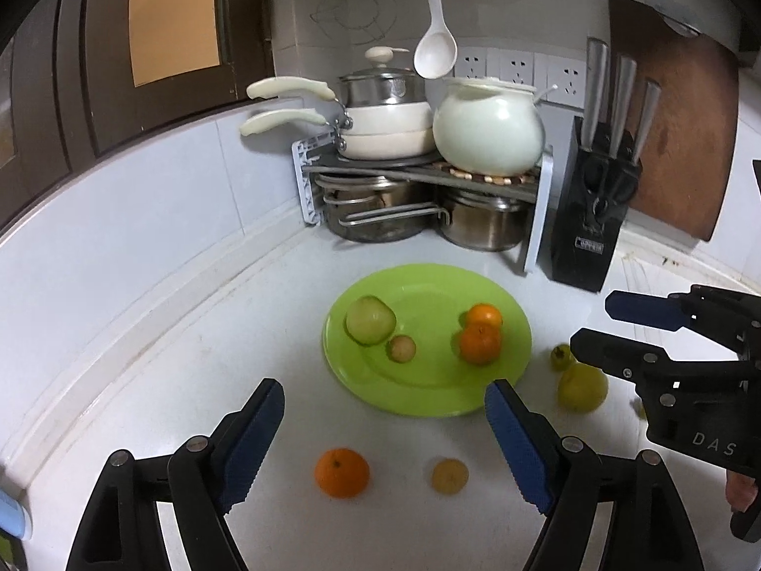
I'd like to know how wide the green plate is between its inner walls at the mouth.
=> 19.8 cm.
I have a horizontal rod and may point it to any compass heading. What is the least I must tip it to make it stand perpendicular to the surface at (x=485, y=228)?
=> 3°.
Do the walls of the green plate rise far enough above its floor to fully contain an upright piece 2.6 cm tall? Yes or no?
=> No.
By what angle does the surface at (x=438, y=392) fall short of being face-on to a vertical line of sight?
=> 22°.
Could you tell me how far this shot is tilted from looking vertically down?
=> 53°.
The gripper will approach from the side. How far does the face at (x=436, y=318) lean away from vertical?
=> 90°.
